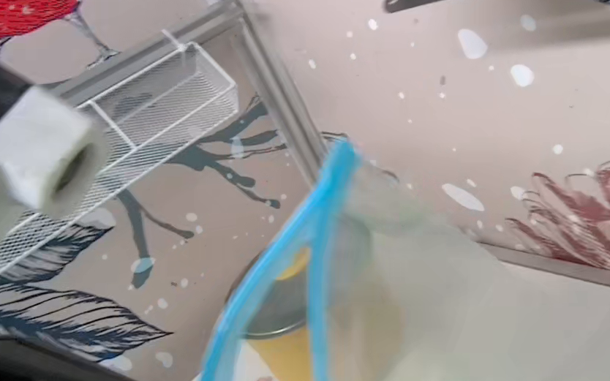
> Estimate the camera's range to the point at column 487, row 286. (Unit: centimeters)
The camera is 54.5 centimeters from the point at column 487, row 286.
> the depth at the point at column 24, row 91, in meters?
0.167 meters.
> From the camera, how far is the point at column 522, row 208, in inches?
Roughly 22.0 inches.
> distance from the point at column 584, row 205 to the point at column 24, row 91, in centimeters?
Approximately 50.3 centimeters.
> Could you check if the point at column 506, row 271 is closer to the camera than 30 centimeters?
no
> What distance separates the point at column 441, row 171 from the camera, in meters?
It's roughly 0.637 meters from the lens.
